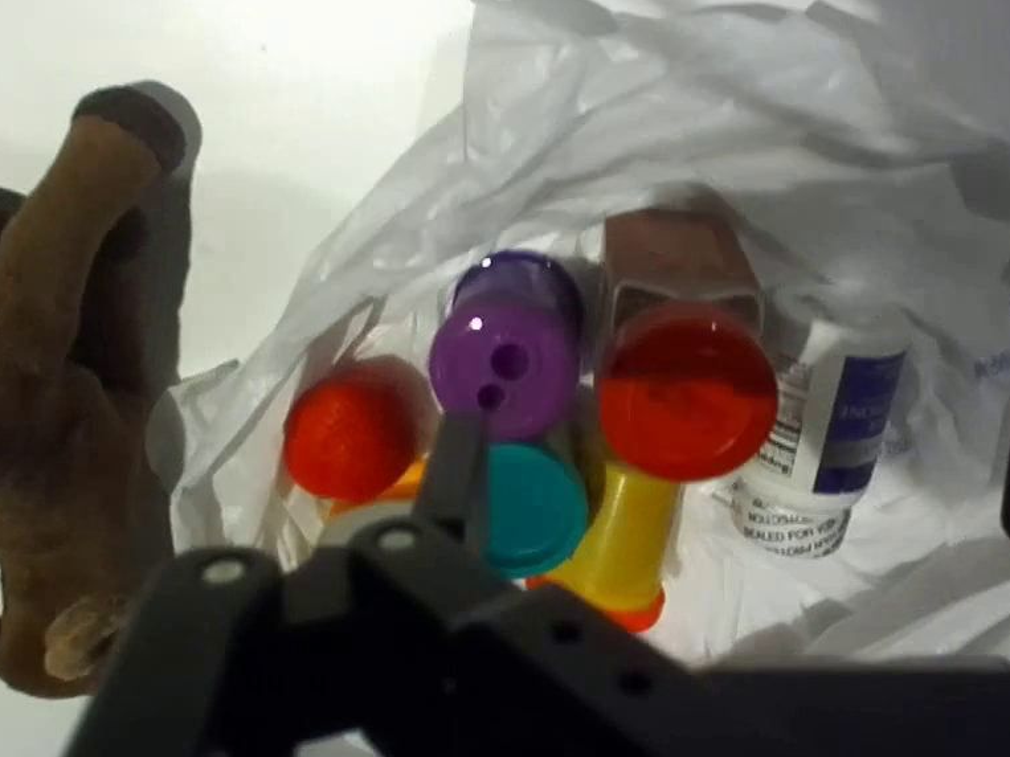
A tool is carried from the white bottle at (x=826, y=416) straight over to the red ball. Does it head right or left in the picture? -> left
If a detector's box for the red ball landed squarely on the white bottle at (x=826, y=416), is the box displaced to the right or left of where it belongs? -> right
